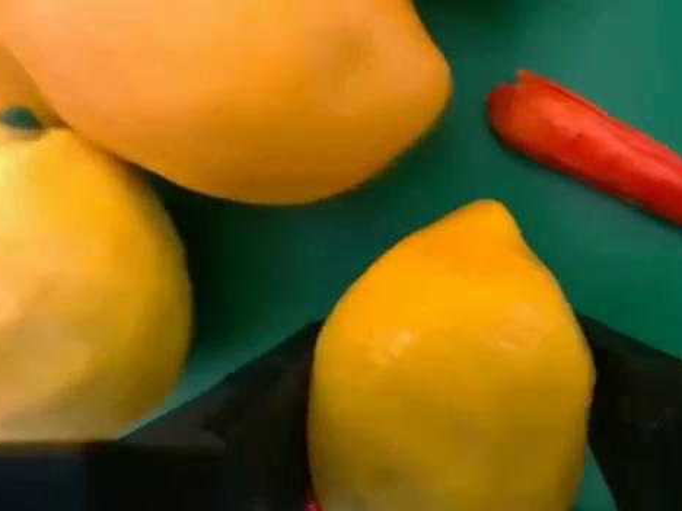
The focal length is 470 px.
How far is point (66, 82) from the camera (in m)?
0.07
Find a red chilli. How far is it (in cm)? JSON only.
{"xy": [617, 157], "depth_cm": 10.0}
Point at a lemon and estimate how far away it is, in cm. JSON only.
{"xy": [451, 370], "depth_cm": 7.2}
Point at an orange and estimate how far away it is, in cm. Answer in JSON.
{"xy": [223, 88], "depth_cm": 6.8}
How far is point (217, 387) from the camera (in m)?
0.07
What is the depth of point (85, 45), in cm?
6.9
